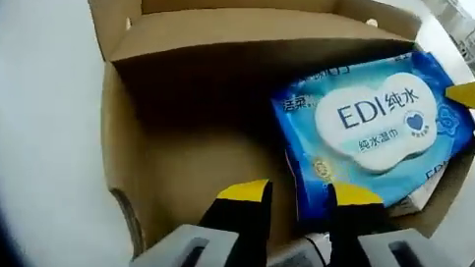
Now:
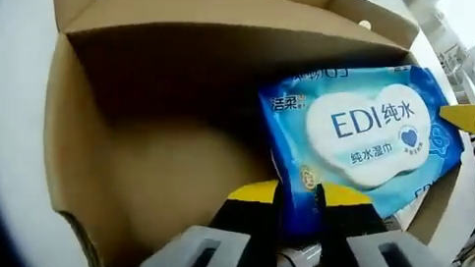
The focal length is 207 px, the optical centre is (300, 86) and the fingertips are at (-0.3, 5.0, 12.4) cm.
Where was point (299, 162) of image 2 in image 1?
[310, 154]
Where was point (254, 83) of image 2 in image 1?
[266, 89]
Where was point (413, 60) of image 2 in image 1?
[419, 49]
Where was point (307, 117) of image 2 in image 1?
[315, 114]
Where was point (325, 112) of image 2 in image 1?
[331, 107]
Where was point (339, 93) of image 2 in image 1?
[344, 89]
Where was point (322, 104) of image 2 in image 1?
[328, 101]
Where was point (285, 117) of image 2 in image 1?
[296, 116]
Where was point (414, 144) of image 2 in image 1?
[420, 127]
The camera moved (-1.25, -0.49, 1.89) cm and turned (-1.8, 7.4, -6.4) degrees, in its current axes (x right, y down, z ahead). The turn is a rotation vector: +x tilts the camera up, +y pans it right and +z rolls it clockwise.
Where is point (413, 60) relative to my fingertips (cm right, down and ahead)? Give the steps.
Match in image 1: (419, 49)
Lens distortion: too large to triangulate
Depth by eye ≈ 21.3 cm
Right of the camera ≈ 13.0 cm
Down from the camera ≈ -3.0 cm
From the fingertips = (right, down, depth) - fingertips = (13.0, -3.0, 21.3) - (-0.3, 5.0, 12.4) = (13.3, -8.0, 8.9) cm
Would closing now pinch that exact spot? no
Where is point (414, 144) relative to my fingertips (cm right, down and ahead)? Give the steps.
Match in image 1: (420, 127)
Lens distortion: large, but it has little effect on this depth
Corrected for the turn = (420, 127) rotated by (1.8, -7.4, 6.4) degrees = (382, 129)
Parallax in x = 382 - 414 = -32 px
Pixels from centre = 382 - 300 = 82 px
Depth = (focal length * move right - pixels from centre * move ahead) / parallax = (207 * (-1.25) - 82 * 1.89) / (-32) = (-258.75 - 154.98) / (-32) = -413.73 / (-32) = 12.9 cm
Right of the camera ≈ 8.2 cm
Down from the camera ≈ 4.2 cm
From the fingertips = (right, down, depth) - fingertips = (8.2, 4.2, 12.9) - (-0.3, 5.0, 12.4) = (8.5, -0.8, 0.5) cm
Would closing now pinch that exact spot? no
